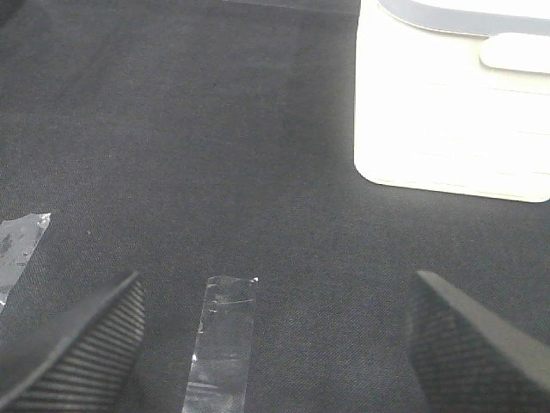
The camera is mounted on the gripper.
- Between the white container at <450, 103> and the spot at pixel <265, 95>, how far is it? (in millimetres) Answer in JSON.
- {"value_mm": 254}
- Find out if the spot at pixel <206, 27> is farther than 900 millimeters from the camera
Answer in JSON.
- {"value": false}
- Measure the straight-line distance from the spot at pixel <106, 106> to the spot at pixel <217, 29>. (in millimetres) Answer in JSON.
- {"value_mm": 214}
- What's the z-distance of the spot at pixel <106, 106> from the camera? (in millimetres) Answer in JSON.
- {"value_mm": 525}
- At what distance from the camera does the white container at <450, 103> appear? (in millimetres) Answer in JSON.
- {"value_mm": 354}
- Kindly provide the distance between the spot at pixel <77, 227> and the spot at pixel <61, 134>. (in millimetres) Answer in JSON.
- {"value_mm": 137}
